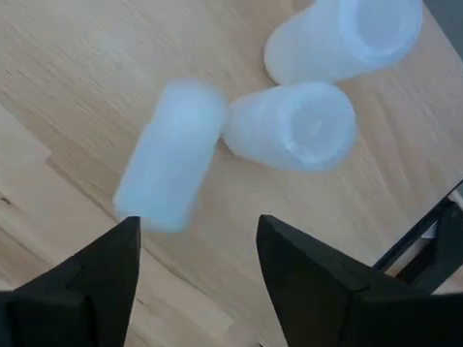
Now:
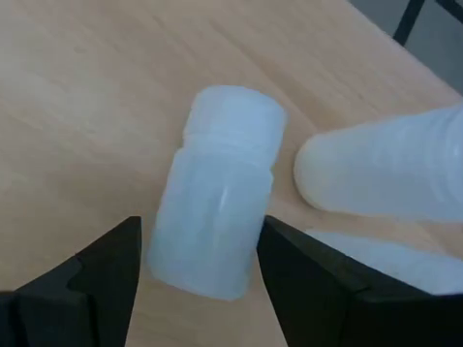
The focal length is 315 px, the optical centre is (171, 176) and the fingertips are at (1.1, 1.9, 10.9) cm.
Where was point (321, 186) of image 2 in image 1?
[275, 63]
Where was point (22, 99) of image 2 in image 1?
out of view
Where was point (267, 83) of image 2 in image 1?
out of view
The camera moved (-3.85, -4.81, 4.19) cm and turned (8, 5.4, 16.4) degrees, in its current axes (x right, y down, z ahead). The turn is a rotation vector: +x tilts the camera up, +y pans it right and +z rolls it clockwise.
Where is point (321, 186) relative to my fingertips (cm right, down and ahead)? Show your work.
In image 1: (275, 63)
Lens distortion: small
With the camera's turn undone = (275, 63) rotated by (-8, -5.4, -16.4) degrees = (212, 93)
Disparity in x = 212 - 321 = -109 px
Pixels from centre = 212 - 171 = 41 px
Depth = (focal length × move right - pixels from centre × move ahead) / disparity = (315 × (-3.85) - 41 × 4.19) / (-109) = (-1212.75 - 171.79) / (-109) = -1384.54 / (-109) = 12.7 cm
Right of the camera = (x - centre x) × depth / focal length = (321 - 171) × 12.7 / 315 = 6.0 cm
Down from the camera = (y - centre y) × depth / focal length = (186 - 176) × 12.7 / 315 = 0.4 cm
Offset = (right, down, depth) - fingertips = (6.0, 0.4, 12.7) - (1.1, 1.9, 10.9) = (4.9, -1.5, 1.8) cm
Between the fingers? no
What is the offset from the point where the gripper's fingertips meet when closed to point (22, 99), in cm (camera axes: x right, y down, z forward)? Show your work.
In image 1: out of view, so can't triangulate
Estimated depth ≈ 10.4 cm
Right of the camera = (x - centre x) × depth / focal length = (22 - 171) × 10.4 / 315 = -4.9 cm
Down from the camera = (y - centre y) × depth / focal length = (99 - 176) × 10.4 / 315 = -2.5 cm
Offset = (right, down, depth) - fingertips = (-4.9, -2.5, 10.4) - (1.1, 1.9, 10.9) = (-6.0, -4.4, -0.5) cm
Between the fingers? no
